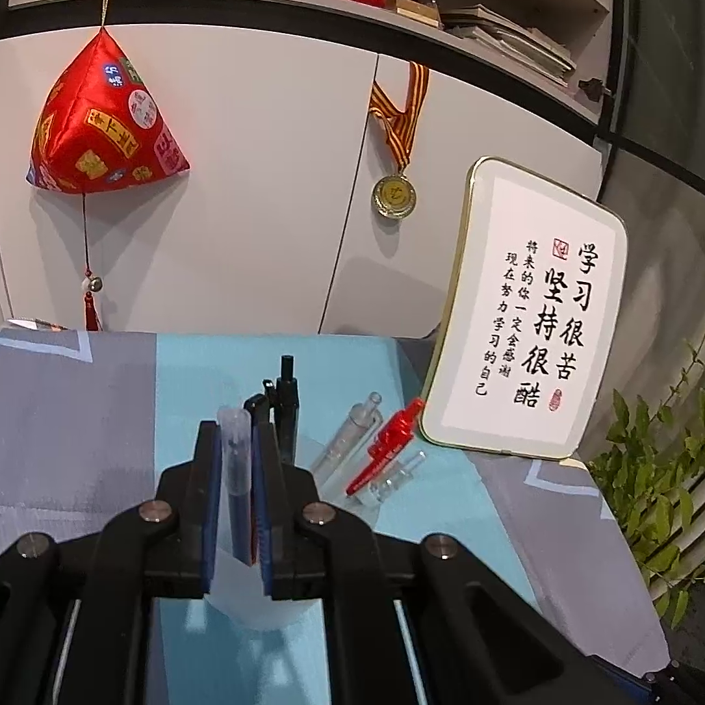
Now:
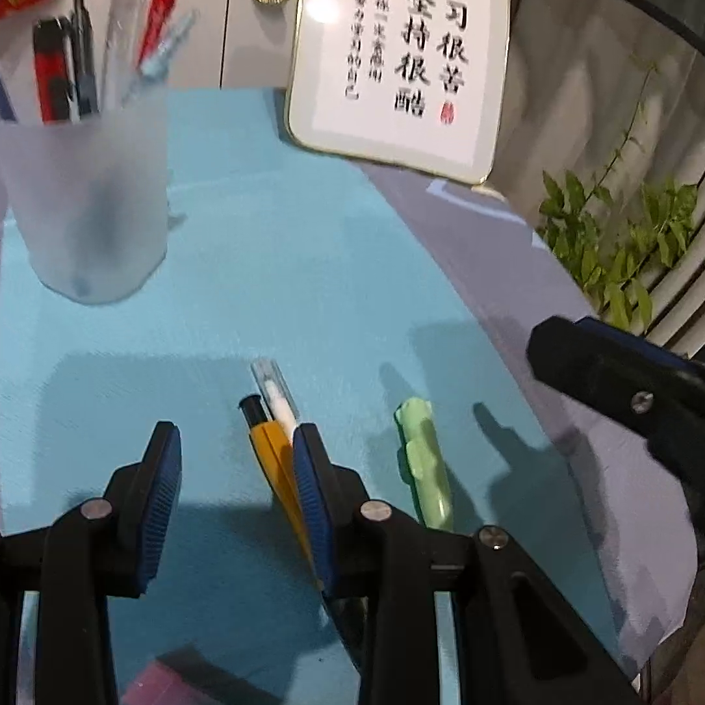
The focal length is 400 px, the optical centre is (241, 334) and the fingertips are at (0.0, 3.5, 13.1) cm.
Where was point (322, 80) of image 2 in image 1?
[459, 378]
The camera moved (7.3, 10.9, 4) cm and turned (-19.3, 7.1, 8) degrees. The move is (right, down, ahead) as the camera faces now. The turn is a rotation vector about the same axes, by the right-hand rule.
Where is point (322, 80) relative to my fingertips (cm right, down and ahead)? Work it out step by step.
Match in image 1: (459, 378)
Lens distortion: too large to triangulate
Depth ≈ 25.8 cm
Right of the camera ≈ 6.2 cm
Down from the camera ≈ -19.5 cm
Offset = (right, down, depth) − fingertips = (6.2, -19.5, 25.8) − (0.0, 3.5, 13.1) = (6.2, -23.0, 12.7) cm
Between the fingers? no
